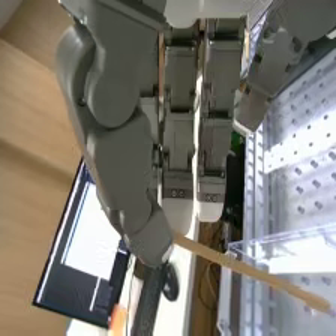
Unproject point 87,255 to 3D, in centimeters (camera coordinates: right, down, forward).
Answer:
(-35.6, 28.7, 88.3)

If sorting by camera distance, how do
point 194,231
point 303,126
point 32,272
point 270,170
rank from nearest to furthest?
point 303,126 → point 270,170 → point 194,231 → point 32,272

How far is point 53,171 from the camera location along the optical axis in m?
2.367

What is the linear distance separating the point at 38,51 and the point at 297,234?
122.31 inches

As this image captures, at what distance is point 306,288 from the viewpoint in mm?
264

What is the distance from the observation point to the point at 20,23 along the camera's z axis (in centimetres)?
250.7

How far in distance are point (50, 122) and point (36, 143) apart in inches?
9.40

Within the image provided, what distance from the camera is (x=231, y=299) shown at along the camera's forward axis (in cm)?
30.7

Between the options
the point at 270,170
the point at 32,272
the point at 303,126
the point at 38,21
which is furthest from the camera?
the point at 38,21

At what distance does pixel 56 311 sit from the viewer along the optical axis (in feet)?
2.657

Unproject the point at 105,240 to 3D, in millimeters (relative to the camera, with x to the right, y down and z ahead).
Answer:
(-288, 247, 916)

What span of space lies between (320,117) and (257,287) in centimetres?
22.6

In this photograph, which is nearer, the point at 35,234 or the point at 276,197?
the point at 276,197

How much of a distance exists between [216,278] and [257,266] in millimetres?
1329

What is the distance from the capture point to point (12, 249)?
6.810ft

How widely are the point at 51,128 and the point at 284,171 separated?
256.7cm

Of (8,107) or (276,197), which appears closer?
(276,197)

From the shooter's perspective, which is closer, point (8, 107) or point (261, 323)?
point (261, 323)

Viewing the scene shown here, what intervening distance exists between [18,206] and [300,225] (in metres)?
2.642

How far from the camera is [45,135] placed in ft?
7.595

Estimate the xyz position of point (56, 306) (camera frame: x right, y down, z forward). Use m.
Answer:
(-0.454, 0.418, 0.811)

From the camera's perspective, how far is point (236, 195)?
1.050 m

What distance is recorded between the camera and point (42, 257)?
7.120 feet
